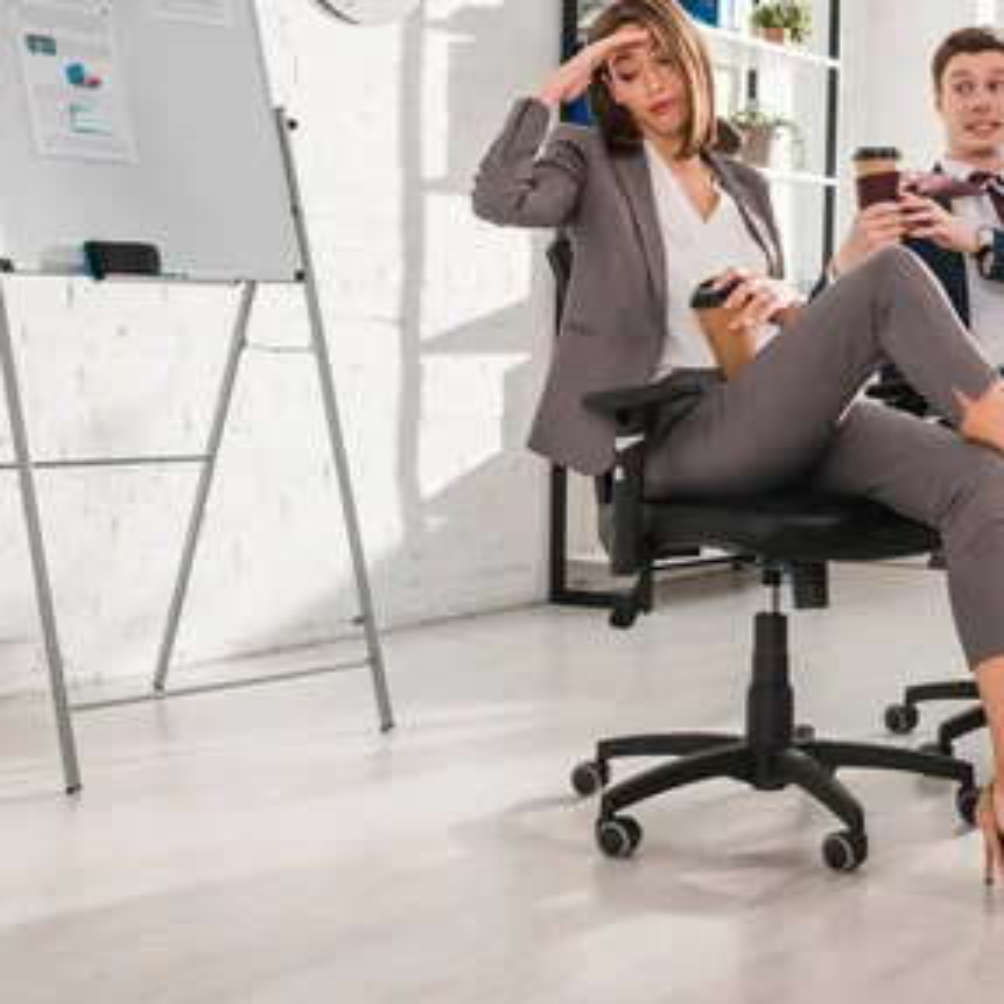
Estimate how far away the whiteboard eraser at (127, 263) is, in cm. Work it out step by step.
Endpoints: (83, 261), (160, 256)
Physical size: about 11.5 cm
Size in pixels = sqrt((160 - 83)^2 + (261 - 256)^2) = 77 px
Focal length: about 1920 px
Depth = focal length * physical size / size in pixels = 1920 * 11.5 / 77 = 286.8 cm
